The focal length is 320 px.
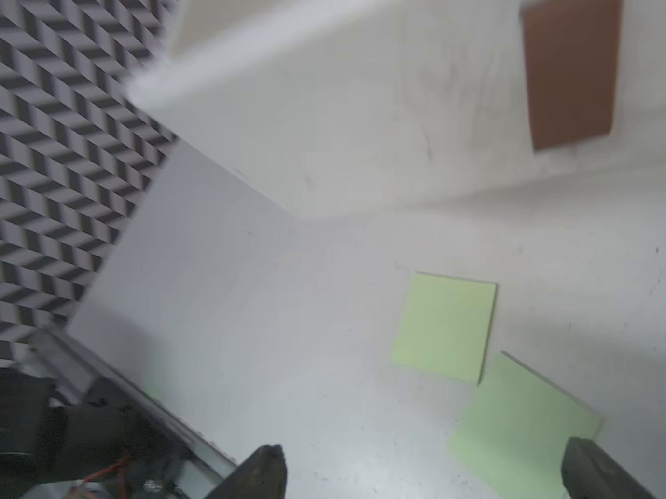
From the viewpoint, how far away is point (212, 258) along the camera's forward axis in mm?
457

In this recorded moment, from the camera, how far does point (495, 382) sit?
8.63 inches

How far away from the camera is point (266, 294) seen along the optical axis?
379mm

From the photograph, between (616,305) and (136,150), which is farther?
(136,150)

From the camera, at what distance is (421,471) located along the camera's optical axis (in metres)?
0.22

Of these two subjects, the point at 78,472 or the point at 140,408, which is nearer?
the point at 78,472

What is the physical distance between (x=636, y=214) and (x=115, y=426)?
1.640 ft

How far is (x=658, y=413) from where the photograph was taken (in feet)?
0.54

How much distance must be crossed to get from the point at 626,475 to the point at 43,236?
71.2cm

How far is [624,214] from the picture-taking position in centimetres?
21.5

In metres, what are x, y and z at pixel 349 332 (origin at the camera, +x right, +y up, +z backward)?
(0.018, -0.073, -0.302)

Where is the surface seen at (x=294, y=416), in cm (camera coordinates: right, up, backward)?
(-3.2, -14.3, -29.9)

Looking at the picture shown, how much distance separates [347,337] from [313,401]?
61 millimetres

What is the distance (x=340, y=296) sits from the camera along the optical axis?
32.4cm

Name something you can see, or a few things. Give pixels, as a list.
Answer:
- small brown tab handle (571,63)

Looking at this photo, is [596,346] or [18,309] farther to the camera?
[18,309]

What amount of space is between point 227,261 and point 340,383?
0.740 ft

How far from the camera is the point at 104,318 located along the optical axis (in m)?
0.53
